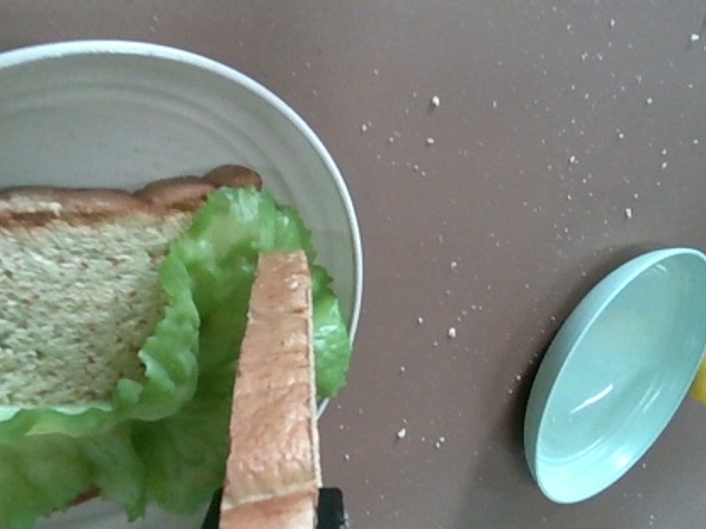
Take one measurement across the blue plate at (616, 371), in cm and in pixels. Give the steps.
True size ≈ 19.1 cm
Opposite edges: (545, 491), (690, 249)
Size in pixels = √((690 − 545)² + (491 − 249)²) = 282 px
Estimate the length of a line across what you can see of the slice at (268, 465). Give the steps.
True size ≈ 1.9 cm
Opposite edges: (226, 463), (318, 468)
Size in pixels = √((318 − 226)² + (468 − 463)²) = 92 px
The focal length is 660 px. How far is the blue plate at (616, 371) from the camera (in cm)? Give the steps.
Depth = focal length × true size ÷ size in pixels = 660 × 19.1 ÷ 282 = 44.7 cm
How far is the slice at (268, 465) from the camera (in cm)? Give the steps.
Depth = focal length × true size ÷ size in pixels = 660 × 1.9 ÷ 92 = 13.6 cm
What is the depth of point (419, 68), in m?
0.279
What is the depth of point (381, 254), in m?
0.309
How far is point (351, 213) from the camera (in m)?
0.251
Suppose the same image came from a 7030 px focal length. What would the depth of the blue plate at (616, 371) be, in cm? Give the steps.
Depth = focal length × true size ÷ size in pixels = 7030 × 19.1 ÷ 282 = 476.1 cm
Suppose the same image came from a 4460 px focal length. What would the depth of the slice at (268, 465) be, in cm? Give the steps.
Depth = focal length × true size ÷ size in pixels = 4460 × 1.9 ÷ 92 = 92.1 cm
